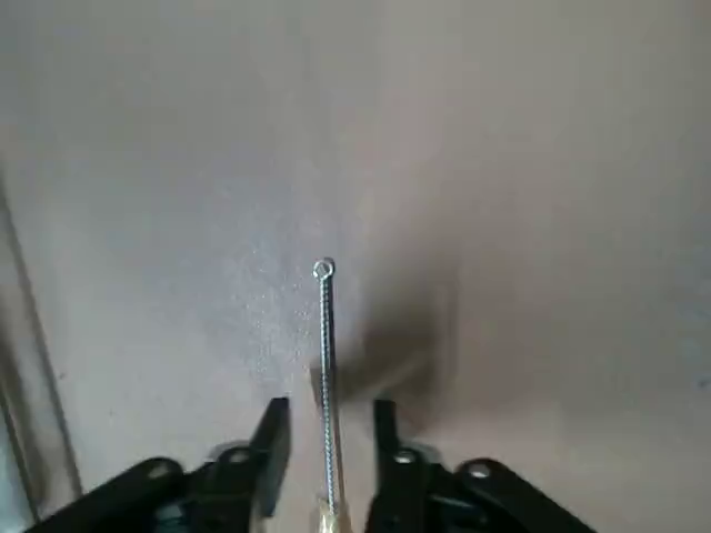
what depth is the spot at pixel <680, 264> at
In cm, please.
11.3cm
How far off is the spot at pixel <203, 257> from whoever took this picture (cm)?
16.4cm
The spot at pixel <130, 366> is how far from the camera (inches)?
7.6in
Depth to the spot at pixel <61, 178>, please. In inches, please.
7.0in
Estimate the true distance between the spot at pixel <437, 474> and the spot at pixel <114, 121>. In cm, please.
16.4cm
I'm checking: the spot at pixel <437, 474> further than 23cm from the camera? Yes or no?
no
